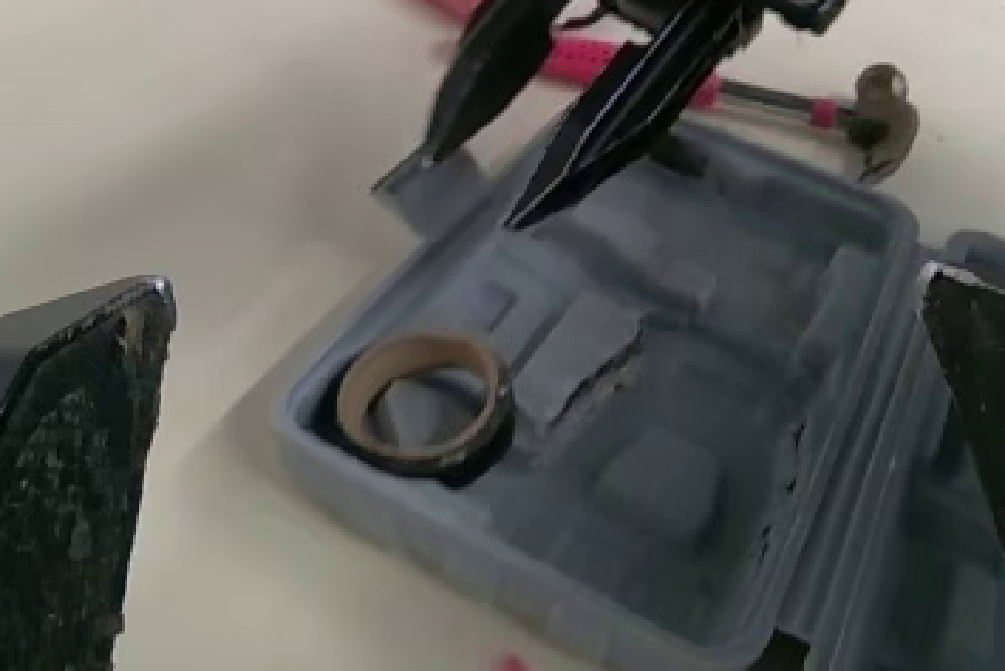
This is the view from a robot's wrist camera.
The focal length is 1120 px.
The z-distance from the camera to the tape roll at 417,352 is 27.2 cm.
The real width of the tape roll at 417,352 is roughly 4.0 cm.
